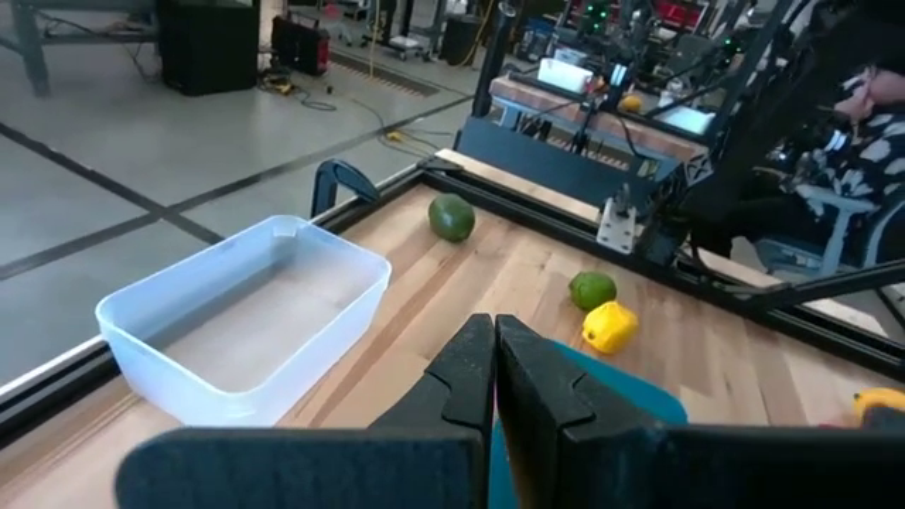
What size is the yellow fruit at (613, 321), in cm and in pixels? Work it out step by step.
Physical span ≈ 5.4 cm
Opposite edges: (591, 344), (627, 308)
Span in the image = √((627 − 591)² + (344 − 308)²) = 51 px
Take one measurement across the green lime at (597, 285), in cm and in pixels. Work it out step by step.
Physical span ≈ 5.0 cm
Opposite edges: (572, 297), (612, 279)
Span in the image = √((612 − 572)² + (297 − 279)²) = 44 px
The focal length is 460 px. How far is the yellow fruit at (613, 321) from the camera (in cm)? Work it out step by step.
Distance = focal length × physical span ÷ span in the image = 460 × 5.4 ÷ 51 = 48.7 cm
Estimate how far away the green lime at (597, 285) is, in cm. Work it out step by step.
Distance = focal length × physical span ÷ span in the image = 460 × 5.0 ÷ 44 = 52.3 cm
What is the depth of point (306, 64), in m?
4.146
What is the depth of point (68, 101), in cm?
264.7
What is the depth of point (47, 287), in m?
1.503
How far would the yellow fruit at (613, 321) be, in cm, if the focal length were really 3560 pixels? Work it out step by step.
Distance = focal length × physical span ÷ span in the image = 3560 × 5.4 ÷ 51 = 376.9 cm
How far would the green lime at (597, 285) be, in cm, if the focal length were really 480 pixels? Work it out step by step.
Distance = focal length × physical span ÷ span in the image = 480 × 5.0 ÷ 44 = 54.5 cm
